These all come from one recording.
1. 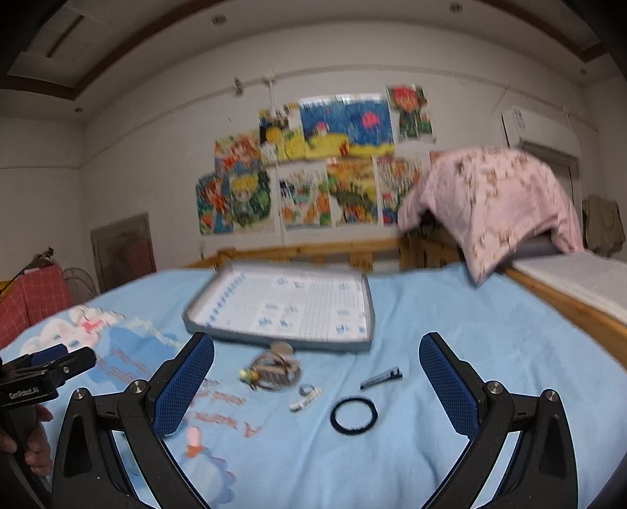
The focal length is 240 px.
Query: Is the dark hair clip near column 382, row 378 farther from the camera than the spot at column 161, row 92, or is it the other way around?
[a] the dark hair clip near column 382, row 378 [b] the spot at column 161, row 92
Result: [b] the spot at column 161, row 92
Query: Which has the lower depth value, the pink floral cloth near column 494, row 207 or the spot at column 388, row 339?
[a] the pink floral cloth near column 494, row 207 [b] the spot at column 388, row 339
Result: [b] the spot at column 388, row 339
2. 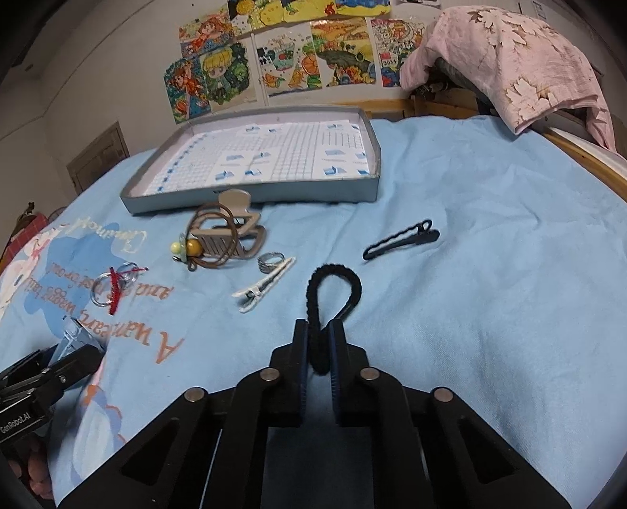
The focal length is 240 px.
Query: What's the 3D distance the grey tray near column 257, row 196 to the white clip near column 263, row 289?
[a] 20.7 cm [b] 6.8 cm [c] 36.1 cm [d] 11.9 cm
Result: [d] 11.9 cm
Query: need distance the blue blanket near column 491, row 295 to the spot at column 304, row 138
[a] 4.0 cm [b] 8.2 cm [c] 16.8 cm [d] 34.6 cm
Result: [d] 34.6 cm
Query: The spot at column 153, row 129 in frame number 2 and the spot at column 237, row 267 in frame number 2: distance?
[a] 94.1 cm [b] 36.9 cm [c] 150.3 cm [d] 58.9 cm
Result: [c] 150.3 cm
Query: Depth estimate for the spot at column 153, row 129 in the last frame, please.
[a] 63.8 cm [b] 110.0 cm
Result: [b] 110.0 cm
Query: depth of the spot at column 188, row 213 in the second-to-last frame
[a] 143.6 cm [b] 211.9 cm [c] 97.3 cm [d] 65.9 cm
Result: [a] 143.6 cm
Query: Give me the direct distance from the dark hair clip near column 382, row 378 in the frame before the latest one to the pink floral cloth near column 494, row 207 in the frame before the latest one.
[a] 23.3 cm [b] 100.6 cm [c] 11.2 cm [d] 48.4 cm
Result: [d] 48.4 cm
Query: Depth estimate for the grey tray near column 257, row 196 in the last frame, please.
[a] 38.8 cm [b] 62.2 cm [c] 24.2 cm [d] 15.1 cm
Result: [c] 24.2 cm
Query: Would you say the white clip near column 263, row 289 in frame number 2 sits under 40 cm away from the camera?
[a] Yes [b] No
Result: [a] Yes
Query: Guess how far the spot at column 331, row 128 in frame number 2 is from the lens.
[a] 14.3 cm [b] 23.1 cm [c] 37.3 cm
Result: [c] 37.3 cm
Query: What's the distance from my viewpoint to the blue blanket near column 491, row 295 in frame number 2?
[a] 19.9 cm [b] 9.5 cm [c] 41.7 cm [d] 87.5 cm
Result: [b] 9.5 cm
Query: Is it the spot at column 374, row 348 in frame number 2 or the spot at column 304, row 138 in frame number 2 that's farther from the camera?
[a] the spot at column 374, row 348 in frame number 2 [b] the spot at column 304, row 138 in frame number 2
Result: [b] the spot at column 304, row 138 in frame number 2
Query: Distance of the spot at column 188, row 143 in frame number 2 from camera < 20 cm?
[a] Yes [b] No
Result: [b] No
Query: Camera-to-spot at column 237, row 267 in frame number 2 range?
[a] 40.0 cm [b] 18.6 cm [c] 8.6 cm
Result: [b] 18.6 cm
